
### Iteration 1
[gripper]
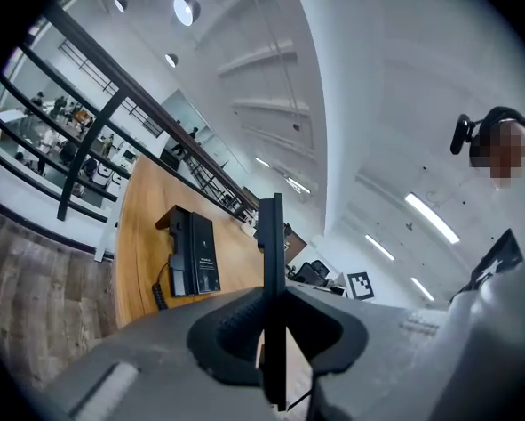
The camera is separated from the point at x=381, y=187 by 8.7ft.
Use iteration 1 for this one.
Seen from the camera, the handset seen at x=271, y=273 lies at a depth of 0.3ft.

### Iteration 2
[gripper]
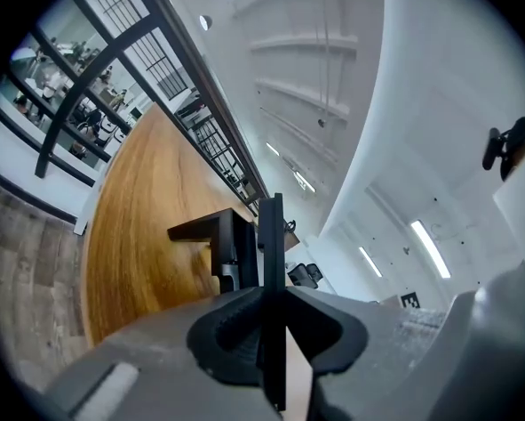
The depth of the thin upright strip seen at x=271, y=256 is 0.3ft.
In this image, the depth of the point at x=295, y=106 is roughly 11.3ft.
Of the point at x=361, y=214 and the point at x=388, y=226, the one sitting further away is the point at x=361, y=214.
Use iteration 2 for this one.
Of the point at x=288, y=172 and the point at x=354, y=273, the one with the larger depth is the point at x=288, y=172.
